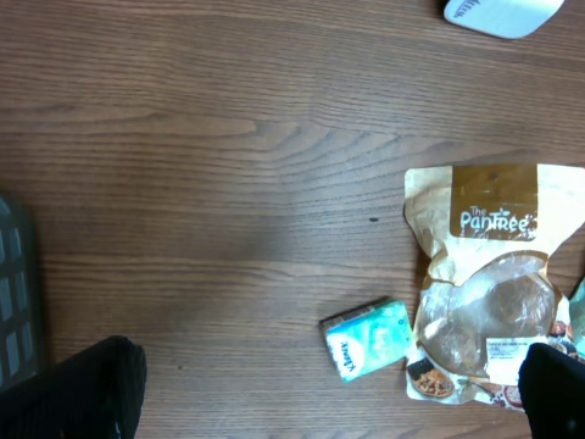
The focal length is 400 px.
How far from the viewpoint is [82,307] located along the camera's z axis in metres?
0.350

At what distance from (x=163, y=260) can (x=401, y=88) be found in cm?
26.4

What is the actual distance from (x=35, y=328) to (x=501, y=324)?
377mm

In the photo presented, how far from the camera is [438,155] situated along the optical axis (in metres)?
0.367

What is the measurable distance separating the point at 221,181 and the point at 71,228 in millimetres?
129

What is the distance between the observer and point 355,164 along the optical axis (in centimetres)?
36.1

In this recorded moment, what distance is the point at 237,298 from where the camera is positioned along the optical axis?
0.360m

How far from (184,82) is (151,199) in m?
0.103

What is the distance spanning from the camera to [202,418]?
14.32 inches

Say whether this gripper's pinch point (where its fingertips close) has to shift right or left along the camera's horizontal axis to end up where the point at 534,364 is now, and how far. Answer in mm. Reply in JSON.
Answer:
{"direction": "right", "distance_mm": 47}

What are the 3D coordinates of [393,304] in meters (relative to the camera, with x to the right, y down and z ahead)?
(0.091, 0.076, 0.350)

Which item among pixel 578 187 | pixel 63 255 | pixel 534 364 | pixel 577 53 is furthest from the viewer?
pixel 577 53

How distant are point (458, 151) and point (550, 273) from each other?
0.162 meters

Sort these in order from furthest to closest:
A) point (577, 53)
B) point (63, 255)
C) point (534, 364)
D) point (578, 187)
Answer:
point (577, 53)
point (63, 255)
point (578, 187)
point (534, 364)

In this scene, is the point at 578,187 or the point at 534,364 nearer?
the point at 534,364

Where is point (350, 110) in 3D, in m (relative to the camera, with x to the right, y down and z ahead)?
(0.053, -0.099, 0.358)

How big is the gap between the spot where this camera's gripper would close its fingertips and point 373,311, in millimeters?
266

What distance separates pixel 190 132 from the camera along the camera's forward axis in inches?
13.72

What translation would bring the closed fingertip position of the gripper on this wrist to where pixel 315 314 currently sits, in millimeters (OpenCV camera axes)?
(13, 53, 271)

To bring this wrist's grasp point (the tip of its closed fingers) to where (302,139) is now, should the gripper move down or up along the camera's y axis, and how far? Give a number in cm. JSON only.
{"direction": "up", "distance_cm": 10.6}

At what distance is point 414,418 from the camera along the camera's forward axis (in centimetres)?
38.0

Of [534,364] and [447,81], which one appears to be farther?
[447,81]

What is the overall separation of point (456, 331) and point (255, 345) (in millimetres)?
183

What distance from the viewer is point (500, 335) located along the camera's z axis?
32.8cm

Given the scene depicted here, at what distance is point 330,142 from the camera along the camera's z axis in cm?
35.8

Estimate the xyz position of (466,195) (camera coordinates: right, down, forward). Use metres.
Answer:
(0.152, -0.021, 0.333)

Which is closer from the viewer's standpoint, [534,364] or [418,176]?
[534,364]
